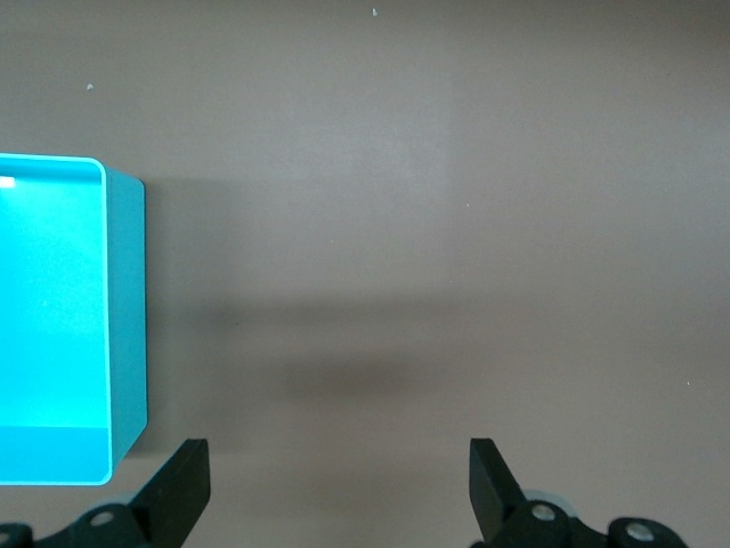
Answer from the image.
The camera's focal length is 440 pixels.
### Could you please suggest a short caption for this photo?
Gripper above a mostly empty surface

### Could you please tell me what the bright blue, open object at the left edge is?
A plastic bin or box

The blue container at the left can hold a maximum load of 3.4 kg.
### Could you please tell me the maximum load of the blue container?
3.4 kg

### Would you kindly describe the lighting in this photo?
The lighting is soft and somewhat dim, with diffuse shadows across the grey surface.

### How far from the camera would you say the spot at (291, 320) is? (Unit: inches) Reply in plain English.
Around 20.9 inches.

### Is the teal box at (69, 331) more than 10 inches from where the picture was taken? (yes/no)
Yes

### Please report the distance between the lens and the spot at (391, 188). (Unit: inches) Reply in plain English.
20.2 inches or so.

